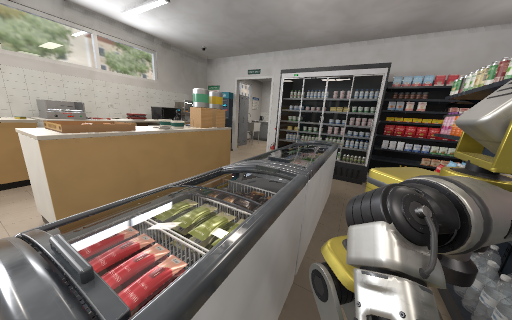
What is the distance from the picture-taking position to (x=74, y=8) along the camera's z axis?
2.978 meters

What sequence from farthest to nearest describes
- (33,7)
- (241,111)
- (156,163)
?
(241,111) → (33,7) → (156,163)

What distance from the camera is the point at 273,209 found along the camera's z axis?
0.618 metres

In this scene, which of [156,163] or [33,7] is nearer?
[156,163]

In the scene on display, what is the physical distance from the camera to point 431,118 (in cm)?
332.0

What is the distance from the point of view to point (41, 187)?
4.958ft

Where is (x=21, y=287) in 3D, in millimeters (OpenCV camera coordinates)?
(-379, 206, 291)

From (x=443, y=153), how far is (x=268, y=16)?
3691 mm

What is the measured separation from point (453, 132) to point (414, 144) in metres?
1.718

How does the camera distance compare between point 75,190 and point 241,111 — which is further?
point 241,111

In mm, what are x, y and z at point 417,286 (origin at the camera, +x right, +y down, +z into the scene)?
(182, 143, 203)

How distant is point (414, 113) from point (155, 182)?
444.4 centimetres

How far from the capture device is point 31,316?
25.2cm

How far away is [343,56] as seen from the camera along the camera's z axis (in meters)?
3.824

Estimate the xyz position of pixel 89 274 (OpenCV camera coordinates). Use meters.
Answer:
(-0.283, 0.195, 0.307)

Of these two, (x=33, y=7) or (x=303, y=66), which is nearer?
(x=33, y=7)

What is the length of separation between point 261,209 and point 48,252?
502mm

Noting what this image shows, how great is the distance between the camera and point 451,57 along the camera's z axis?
3071 millimetres

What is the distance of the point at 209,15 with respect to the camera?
303.1cm

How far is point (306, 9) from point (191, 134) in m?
2.521

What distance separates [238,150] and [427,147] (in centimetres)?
447.3

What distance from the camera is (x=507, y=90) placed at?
0.304 metres

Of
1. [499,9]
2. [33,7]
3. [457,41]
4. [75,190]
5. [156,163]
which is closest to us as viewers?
[75,190]
